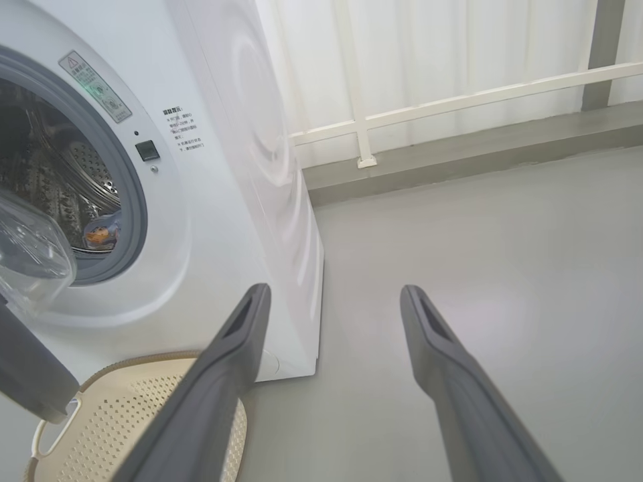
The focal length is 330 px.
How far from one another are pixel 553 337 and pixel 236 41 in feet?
2.38

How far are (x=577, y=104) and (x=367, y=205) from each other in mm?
973

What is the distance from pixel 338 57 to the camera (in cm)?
122.1

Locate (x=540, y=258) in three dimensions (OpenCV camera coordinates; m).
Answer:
(0.515, 0.042, 0.761)

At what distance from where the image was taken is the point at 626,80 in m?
1.26

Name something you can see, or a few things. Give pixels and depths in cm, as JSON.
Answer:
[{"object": "drum", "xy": [32, 154], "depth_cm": 72.3}]

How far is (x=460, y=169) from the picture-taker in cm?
120.4

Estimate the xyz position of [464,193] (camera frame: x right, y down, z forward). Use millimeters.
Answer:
(476, -157, 1110)

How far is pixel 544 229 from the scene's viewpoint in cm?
84.9

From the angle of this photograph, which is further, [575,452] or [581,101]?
[581,101]

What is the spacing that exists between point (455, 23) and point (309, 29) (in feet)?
1.65

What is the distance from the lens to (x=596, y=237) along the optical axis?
2.536 ft

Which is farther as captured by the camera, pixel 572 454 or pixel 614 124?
pixel 614 124

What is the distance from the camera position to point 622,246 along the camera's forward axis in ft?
2.39

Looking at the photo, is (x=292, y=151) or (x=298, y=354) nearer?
(x=298, y=354)

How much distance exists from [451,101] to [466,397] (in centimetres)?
137.8

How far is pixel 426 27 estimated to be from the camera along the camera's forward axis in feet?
3.83

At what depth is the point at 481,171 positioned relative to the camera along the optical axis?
1.20 metres
